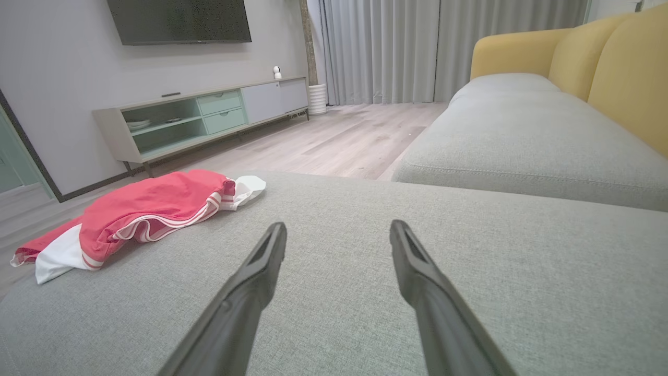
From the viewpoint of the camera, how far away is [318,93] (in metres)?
3.411

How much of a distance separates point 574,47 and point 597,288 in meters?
1.921

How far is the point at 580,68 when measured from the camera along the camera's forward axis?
1217mm

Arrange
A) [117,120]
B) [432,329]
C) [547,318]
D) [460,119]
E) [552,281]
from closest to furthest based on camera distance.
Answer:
[432,329] → [547,318] → [552,281] → [460,119] → [117,120]

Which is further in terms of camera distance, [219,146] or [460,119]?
[219,146]

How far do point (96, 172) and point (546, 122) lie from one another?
2.535 meters

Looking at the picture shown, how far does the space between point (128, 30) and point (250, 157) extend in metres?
1.204

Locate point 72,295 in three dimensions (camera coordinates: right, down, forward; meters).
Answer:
(-0.311, 0.102, 0.291)

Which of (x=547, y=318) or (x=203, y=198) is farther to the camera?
(x=203, y=198)

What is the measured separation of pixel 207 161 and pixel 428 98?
2.938m

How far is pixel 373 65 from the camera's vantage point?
3.671 metres

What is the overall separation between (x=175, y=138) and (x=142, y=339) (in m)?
2.246

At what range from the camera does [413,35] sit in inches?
128.54

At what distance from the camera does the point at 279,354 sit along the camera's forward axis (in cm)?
19.2

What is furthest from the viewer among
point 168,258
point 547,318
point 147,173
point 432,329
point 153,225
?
point 147,173

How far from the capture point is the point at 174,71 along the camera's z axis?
6.937 feet

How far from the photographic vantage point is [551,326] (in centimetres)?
17.7

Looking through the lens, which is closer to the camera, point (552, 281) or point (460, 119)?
point (552, 281)

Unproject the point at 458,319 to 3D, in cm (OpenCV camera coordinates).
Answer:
(3.1, 2.8, 6.4)

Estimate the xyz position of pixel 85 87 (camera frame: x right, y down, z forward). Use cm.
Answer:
(-166.8, -81.4, 164.3)

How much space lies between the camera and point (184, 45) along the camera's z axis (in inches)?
84.09

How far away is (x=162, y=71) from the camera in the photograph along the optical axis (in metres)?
2.028
